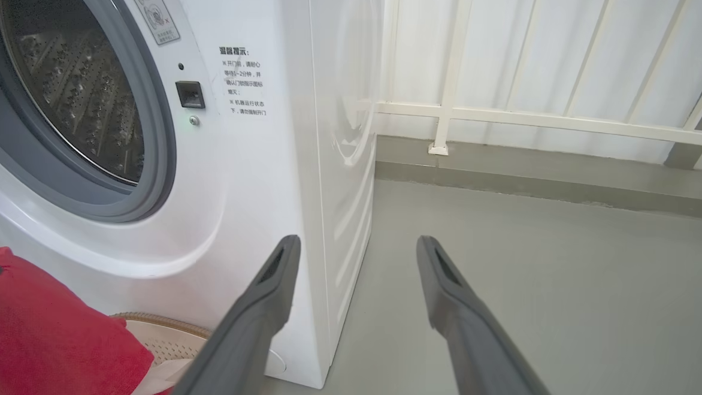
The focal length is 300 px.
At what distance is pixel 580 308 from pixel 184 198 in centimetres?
78.7

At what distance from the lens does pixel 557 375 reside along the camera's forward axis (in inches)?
19.36

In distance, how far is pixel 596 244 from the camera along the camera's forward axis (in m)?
0.814

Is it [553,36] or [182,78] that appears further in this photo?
[553,36]

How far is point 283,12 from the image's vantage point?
0.196 metres

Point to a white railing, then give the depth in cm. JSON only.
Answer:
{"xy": [505, 118], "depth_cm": 105.6}

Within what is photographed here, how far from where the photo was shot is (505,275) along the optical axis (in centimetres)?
71.0

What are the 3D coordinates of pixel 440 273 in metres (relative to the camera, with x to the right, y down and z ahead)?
(0.027, 0.023, 0.088)

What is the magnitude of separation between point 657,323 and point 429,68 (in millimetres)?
963

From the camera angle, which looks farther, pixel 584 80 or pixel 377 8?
pixel 584 80

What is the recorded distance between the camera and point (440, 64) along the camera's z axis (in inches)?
42.24

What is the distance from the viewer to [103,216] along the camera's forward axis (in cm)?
36.6

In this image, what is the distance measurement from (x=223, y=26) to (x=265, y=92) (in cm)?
4.7

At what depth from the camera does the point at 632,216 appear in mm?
926

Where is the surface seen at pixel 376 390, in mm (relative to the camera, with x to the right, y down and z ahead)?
(43, 326, 470)

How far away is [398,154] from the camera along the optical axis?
113.2 centimetres

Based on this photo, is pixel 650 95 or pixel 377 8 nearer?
pixel 377 8

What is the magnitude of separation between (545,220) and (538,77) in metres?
0.488
